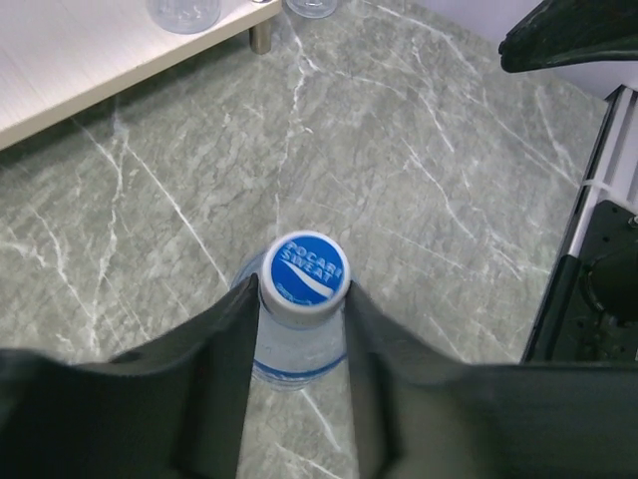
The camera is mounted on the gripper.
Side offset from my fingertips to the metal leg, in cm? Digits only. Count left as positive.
+6.0
